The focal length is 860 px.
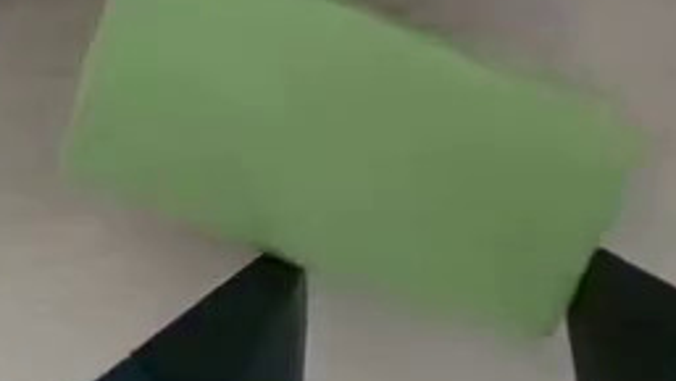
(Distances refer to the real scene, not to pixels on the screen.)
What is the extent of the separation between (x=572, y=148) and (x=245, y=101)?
0.117ft

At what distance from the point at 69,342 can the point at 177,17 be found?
1.97 inches

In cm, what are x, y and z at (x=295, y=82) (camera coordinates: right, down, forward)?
(-0.4, -1.1, 9.0)

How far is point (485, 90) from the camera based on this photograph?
0.297 feet

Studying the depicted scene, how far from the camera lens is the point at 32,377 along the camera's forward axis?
0.383 ft

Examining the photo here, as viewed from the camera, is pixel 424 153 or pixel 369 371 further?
pixel 369 371

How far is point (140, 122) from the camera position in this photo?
0.092 meters

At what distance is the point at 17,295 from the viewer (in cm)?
11.3

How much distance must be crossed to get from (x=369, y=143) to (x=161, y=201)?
24 millimetres

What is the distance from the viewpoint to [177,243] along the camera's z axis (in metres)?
0.111

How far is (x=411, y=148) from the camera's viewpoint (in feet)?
0.302

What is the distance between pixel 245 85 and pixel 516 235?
0.034 meters

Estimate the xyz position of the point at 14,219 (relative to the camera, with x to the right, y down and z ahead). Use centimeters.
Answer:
(-4.1, 0.4, 11.0)

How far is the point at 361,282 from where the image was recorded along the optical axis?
9.7 centimetres

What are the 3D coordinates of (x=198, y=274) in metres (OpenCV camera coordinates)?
(-0.018, 0.011, 0.112)

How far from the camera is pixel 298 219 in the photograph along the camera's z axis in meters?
0.095

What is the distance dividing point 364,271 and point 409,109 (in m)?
0.019

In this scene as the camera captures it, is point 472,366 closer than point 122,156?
No

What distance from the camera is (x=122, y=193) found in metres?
0.095

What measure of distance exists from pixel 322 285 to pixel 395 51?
3.5cm
